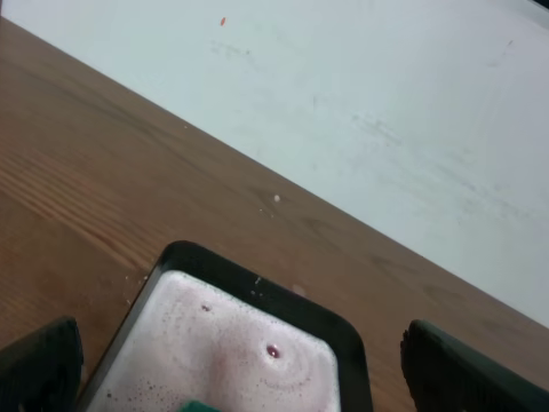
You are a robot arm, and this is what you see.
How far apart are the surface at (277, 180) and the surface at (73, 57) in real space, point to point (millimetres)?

381

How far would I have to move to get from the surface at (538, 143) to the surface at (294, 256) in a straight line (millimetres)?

385

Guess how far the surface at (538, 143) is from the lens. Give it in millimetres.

545

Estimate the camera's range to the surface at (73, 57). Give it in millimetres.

568

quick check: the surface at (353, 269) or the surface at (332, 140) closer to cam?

surface at (353, 269)

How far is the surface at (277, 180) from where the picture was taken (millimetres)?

591

